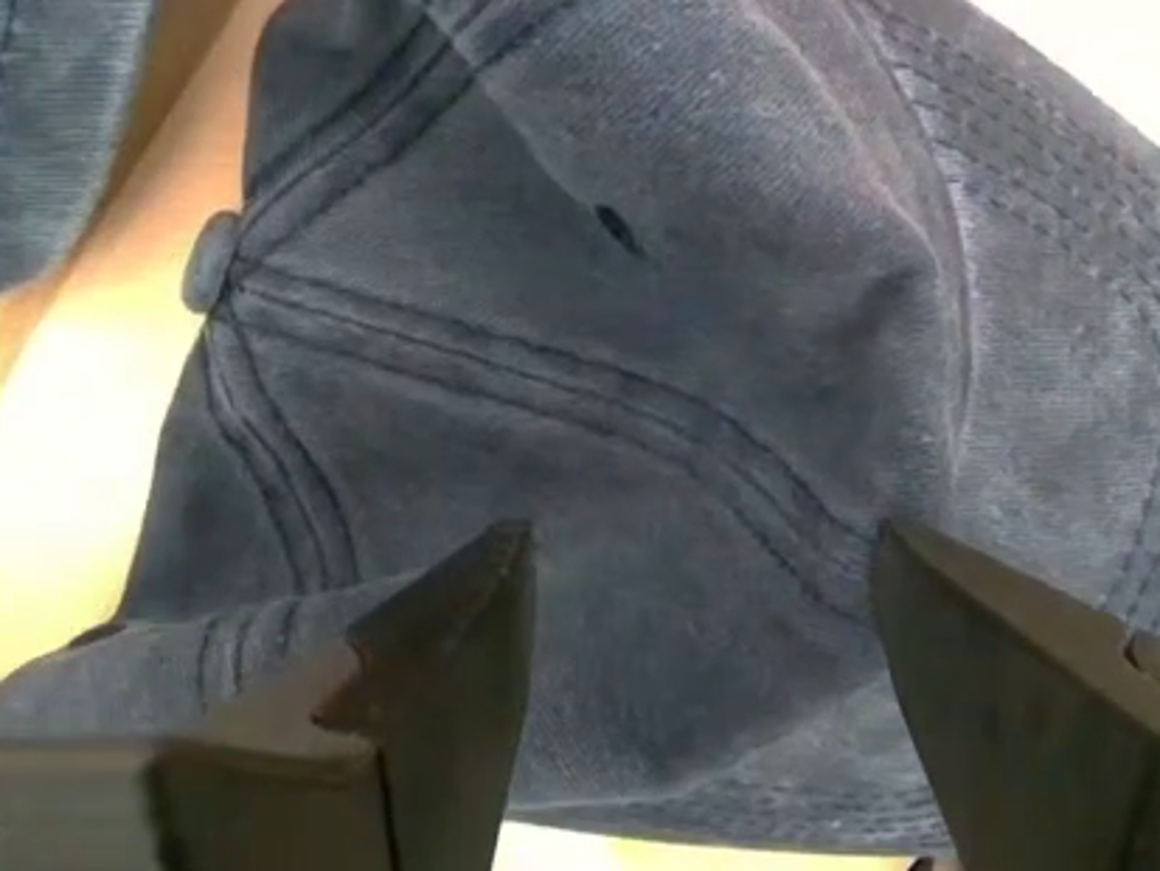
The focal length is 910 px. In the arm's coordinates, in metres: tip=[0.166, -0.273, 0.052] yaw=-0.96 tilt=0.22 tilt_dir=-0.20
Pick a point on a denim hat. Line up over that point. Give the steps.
Denim hat: at (706, 273)
Spot straight below the gripper: (660, 491)
Gap right in the image ≈ 0.006 m
Gap up in the image ≈ 0.033 m
Image right, in the arm's axes = (cos(yaw), sin(yaw)) = (cos(-0.96), sin(-0.96)) = (0.574, -0.819)
Image up, in the arm's axes = (-sin(yaw), cos(yaw)) = (0.819, 0.574)
Move = gap right · image right + gap up · image up = 0.006 · (0.574, -0.819) + 0.033 · (0.819, 0.574) = (0.030, 0.014) m
Target = tip + move = (0.166, -0.273) + (0.030, 0.014) = (0.196, -0.259) m
Length of the move = √(0.030² + 0.014²) = 0.033 m
Lined up before moving (within 0.02 m)? 0.033 ≥ 0.02, so no
